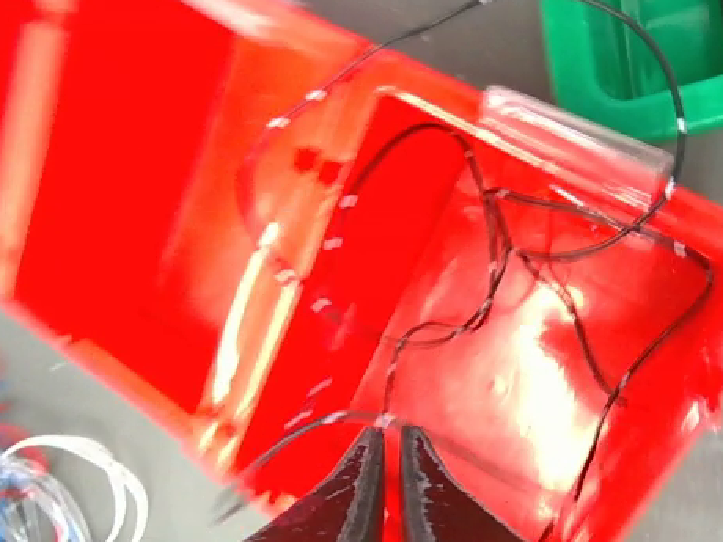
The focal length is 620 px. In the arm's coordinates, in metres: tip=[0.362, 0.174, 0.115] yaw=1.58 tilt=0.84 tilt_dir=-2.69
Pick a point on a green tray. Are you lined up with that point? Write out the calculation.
Green tray: at (604, 74)
Spot straight below the gripper: (505, 378)
Offset right in the picture ~ 0.040 m
Offset up in the picture ~ 0.093 m
Picture right, in the arm's axes = (cos(yaw), sin(yaw)) = (cos(1.58), sin(1.58)) = (-0.009, 1.000)
Picture up, in the arm's axes = (-sin(yaw), cos(yaw)) = (-1.000, -0.009)
Move = offset right * picture right + offset up * picture up = 0.040 * (-0.009, 1.000) + 0.093 * (-1.000, -0.009) = (-0.093, 0.039) m
Goal = tip + move = (0.362, 0.174) + (-0.093, 0.039) = (0.269, 0.213) m
Length of the move = sqrt((-0.093)**2 + 0.039**2) = 0.101 m
Lined up (within 0.02 m)? 0.101 >= 0.02, so no
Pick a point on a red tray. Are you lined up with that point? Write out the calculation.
Red tray: at (87, 113)
Spot straight below the gripper: (505, 378)
Offset right in the picture ~ -0.140 m
Offset up in the picture ~ 0.096 m
Picture right, in the arm's axes = (cos(yaw), sin(yaw)) = (cos(1.58), sin(1.58)) = (-0.009, 1.000)
Picture up, in the arm's axes = (-sin(yaw), cos(yaw)) = (-1.000, -0.009)
Move = offset right * picture right + offset up * picture up = -0.140 * (-0.009, 1.000) + 0.096 * (-1.000, -0.009) = (-0.095, -0.141) m
Goal = tip + move = (0.362, 0.174) + (-0.095, -0.141) = (0.267, 0.033) m
Length of the move = sqrt((-0.095)**2 + (-0.141)**2) = 0.170 m
Lined up (within 0.02 m)? 0.170 >= 0.02, so no
